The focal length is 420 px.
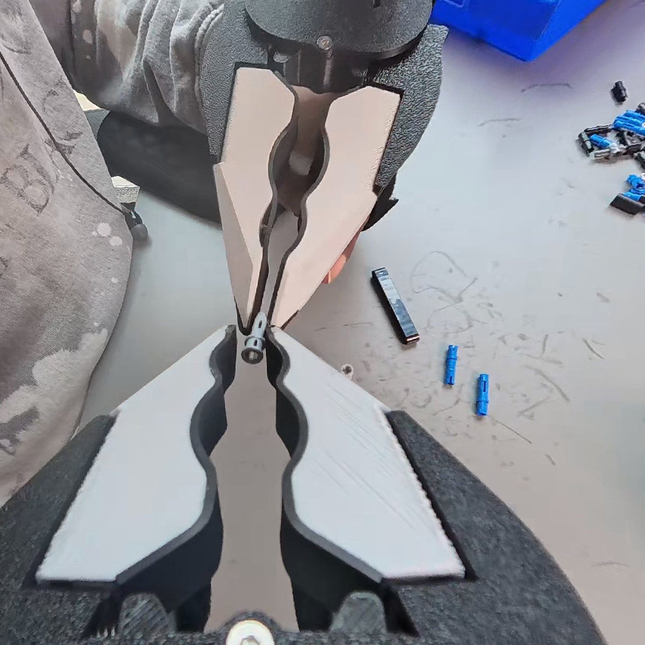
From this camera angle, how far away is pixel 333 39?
0.176 meters

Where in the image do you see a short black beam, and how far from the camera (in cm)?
[394,305], 27.5 cm

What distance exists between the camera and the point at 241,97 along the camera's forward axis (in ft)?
0.561

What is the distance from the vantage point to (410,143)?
0.173m

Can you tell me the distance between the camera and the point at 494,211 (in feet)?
1.047

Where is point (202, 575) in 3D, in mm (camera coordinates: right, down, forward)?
(-21, 45, 68)

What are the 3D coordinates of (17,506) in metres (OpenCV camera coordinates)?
(-0.053, 0.032, 0.062)

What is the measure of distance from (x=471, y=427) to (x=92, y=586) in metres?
0.225

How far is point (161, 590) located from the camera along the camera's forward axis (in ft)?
0.196

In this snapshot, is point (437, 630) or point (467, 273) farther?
point (467, 273)

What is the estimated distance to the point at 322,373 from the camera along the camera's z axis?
11.0cm

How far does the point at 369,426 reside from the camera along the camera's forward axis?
0.093 metres

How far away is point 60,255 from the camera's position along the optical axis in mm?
249

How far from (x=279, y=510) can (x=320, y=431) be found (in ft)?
0.510

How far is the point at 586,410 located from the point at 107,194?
32.9cm

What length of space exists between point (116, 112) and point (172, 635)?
0.393 meters
